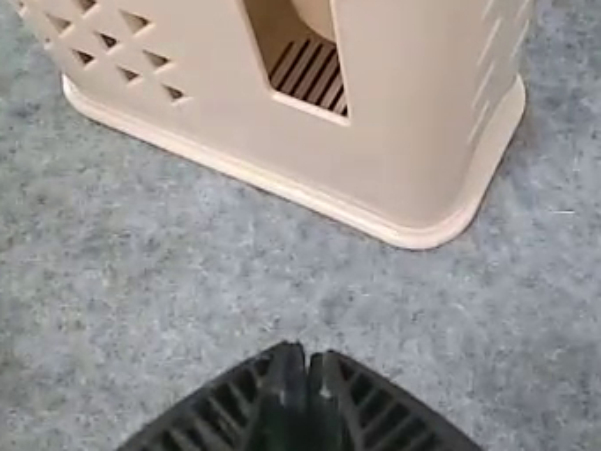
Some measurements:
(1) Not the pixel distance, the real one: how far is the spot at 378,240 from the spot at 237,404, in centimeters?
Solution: ~12.0 centimeters
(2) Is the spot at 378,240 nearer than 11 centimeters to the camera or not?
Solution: no
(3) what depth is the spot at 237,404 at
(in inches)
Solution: Looks like 4.7 inches.
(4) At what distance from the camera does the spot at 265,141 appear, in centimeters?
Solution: Estimated at 22.0 centimeters.
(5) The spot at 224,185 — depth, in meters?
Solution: Depth: 0.248 meters.
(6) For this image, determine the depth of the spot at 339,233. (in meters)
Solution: Close to 0.236 meters.
